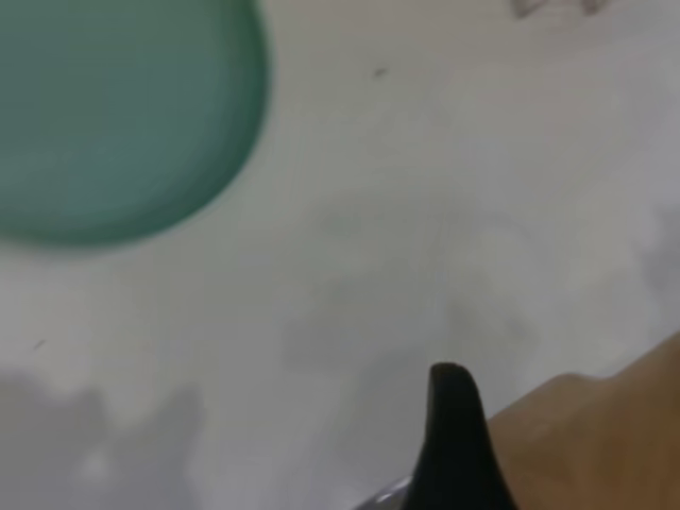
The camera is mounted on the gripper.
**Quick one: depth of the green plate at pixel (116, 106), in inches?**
~13.2 in

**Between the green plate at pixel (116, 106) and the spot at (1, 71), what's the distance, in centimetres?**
~5.3 cm

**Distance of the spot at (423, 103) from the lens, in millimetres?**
~434 mm

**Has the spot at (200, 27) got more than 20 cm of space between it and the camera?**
yes

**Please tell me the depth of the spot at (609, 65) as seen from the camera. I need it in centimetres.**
~53.1 cm

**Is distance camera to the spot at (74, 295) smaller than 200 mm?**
no

